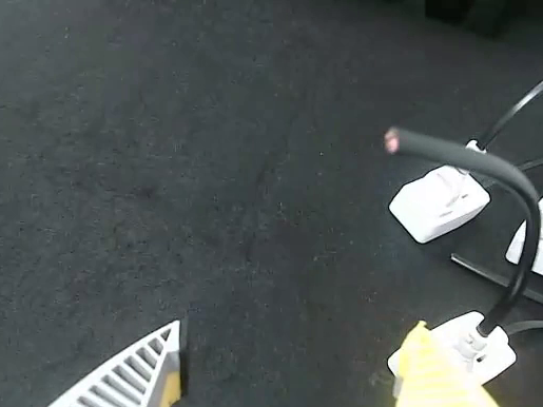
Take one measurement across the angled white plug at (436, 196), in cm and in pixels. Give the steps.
Real size: about 3.3 cm
Opposite edges: (425, 176), (454, 229)
Size in the image = sqrt((454 - 425)^2 + (229 - 176)^2) = 60 px
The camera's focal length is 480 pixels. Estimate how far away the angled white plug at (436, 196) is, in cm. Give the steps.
Depth = focal length * real size / size in the image = 480 * 3.3 / 60 = 26.4 cm
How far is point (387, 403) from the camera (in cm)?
21.9
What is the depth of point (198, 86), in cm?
31.2
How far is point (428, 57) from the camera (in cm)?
35.4
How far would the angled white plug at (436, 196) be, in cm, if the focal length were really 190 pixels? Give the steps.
Depth = focal length * real size / size in the image = 190 * 3.3 / 60 = 10.4 cm
